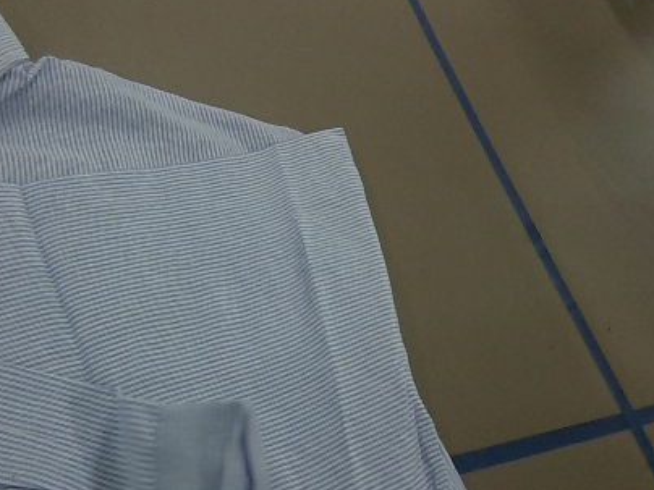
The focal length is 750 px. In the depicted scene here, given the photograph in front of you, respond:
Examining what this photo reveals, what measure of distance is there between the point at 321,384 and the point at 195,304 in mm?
72

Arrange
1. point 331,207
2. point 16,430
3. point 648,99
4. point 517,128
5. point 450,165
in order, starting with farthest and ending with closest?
point 648,99 > point 517,128 > point 450,165 > point 331,207 > point 16,430

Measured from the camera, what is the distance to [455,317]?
419 millimetres

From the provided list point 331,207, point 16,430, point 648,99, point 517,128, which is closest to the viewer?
point 16,430

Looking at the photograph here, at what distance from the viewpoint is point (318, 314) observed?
0.382 metres

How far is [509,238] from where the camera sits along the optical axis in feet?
1.553

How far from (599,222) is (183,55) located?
29.2cm

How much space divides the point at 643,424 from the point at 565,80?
0.918 feet

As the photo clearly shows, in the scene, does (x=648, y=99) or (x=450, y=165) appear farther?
(x=648, y=99)

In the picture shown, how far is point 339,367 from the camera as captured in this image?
0.369 m

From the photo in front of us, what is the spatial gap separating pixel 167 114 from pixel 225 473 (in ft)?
0.664

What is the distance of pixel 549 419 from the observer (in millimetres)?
408

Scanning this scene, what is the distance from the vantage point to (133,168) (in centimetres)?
38.6

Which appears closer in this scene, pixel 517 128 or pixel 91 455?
pixel 91 455

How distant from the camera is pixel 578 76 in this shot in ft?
1.989

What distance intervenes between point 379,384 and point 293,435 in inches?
2.23

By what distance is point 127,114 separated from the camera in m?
0.404

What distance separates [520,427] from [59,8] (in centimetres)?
34.2

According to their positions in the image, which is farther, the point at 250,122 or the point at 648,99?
the point at 648,99

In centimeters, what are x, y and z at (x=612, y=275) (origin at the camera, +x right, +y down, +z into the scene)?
(18.2, 2.0, 49.4)

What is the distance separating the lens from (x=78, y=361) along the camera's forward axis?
0.317m

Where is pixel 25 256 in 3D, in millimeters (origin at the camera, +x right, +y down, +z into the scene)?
(-137, 5, 334)

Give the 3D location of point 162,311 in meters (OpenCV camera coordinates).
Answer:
(-0.077, 0.031, 0.347)
